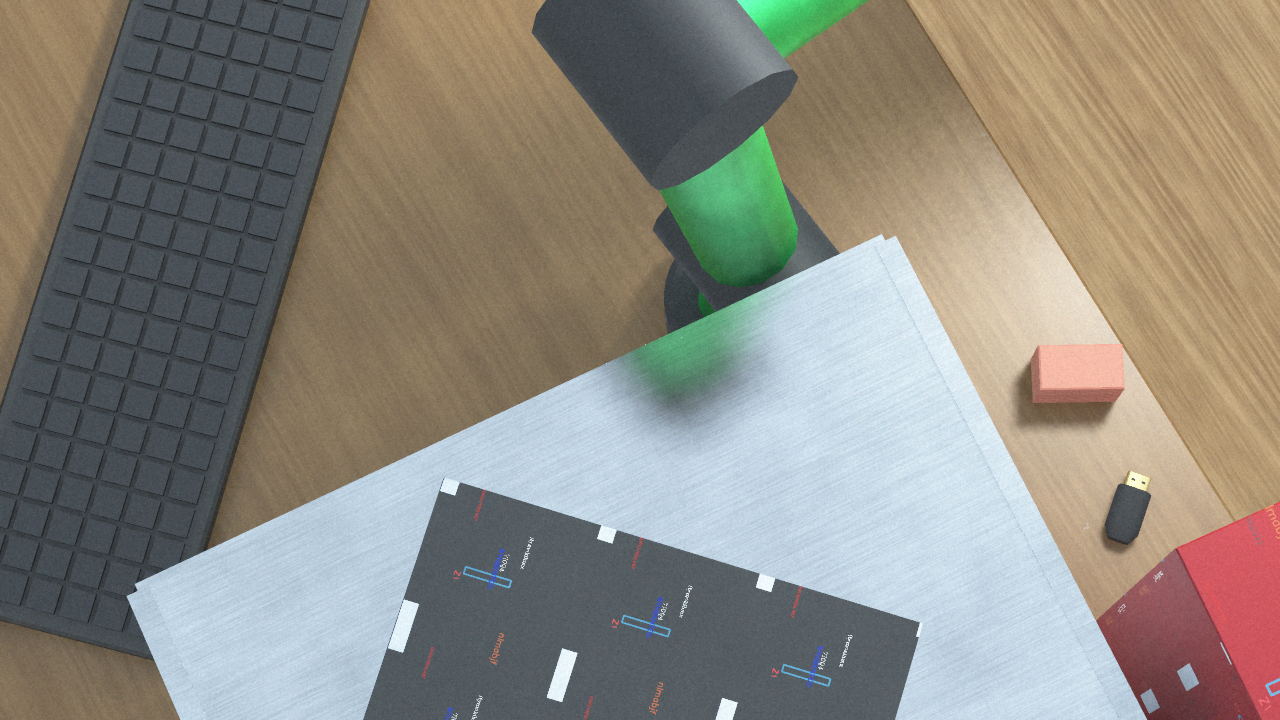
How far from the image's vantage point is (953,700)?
3.841 feet

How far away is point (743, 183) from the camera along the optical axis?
1.121 m

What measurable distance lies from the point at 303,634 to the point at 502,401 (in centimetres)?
32.0

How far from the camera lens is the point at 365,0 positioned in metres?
1.520

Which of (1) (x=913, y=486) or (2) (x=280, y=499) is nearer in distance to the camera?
(1) (x=913, y=486)

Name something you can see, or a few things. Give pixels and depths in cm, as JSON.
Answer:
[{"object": "keyboard", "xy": [161, 301], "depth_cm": 147.7}]

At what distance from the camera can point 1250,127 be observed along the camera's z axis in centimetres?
227.4

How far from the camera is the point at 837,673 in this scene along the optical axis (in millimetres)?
1160

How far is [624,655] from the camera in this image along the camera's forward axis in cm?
116.4

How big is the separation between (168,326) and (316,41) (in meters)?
0.181

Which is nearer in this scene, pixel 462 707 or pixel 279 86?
pixel 462 707

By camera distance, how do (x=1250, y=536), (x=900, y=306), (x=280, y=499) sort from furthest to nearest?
(x=280, y=499) > (x=900, y=306) > (x=1250, y=536)

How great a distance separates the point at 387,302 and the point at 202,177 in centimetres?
12.3

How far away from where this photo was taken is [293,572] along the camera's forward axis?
3.901ft

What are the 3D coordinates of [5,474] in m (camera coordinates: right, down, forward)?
(-0.342, 0.062, 1.457)

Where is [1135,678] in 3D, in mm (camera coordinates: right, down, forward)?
(242, 156, 1321)

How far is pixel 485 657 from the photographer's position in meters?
1.165

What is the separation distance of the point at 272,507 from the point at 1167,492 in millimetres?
485
